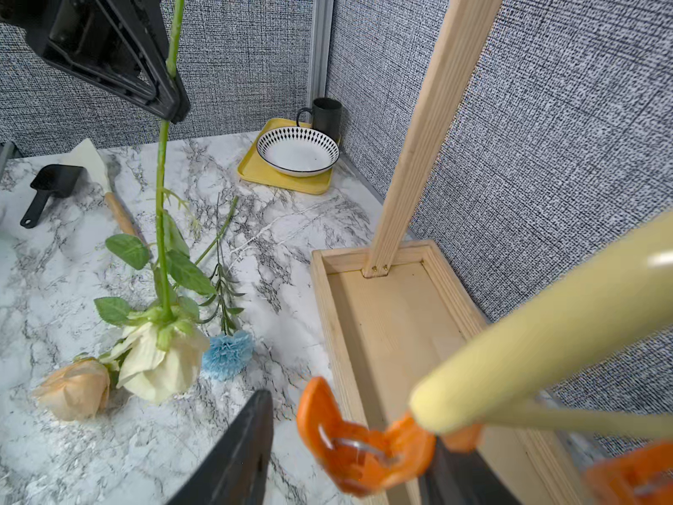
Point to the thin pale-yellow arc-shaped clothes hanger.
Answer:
(603, 315)

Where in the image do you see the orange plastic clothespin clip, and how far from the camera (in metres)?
[362, 450], 0.086 metres

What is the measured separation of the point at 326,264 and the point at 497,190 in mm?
307

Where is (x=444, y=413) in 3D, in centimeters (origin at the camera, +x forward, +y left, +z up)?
(6.3, -2.4, -3.3)

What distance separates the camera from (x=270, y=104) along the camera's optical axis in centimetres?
81.5

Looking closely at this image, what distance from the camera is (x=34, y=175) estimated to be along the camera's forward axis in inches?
22.96

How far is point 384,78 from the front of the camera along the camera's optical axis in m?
0.619

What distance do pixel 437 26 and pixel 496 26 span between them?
0.379ft

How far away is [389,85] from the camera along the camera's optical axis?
2.004 feet

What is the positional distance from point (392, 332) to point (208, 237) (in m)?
0.373

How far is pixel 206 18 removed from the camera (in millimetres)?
646

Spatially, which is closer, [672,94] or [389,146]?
[672,94]

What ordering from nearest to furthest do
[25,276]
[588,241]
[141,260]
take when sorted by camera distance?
1. [141,260]
2. [588,241]
3. [25,276]

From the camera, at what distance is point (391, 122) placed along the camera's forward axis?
0.631 meters

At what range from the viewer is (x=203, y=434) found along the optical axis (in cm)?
34.2

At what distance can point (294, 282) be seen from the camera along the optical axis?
0.499 meters

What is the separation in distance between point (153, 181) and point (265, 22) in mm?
455

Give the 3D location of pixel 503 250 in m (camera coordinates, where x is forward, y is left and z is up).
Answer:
(0.473, -0.284, 0.004)

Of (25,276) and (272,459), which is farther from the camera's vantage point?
(25,276)
